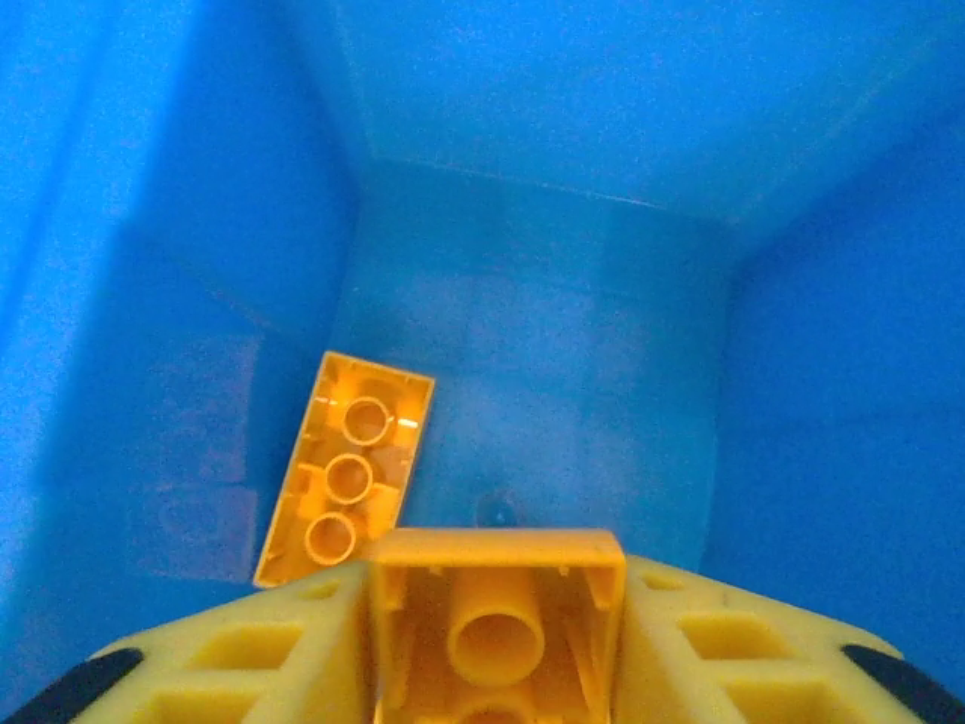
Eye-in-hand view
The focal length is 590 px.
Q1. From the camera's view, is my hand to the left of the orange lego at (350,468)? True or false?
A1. false

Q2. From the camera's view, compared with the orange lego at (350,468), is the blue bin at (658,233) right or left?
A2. right

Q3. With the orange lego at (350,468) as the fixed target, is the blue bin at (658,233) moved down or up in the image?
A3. down

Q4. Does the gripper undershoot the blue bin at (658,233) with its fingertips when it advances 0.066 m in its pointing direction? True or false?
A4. true

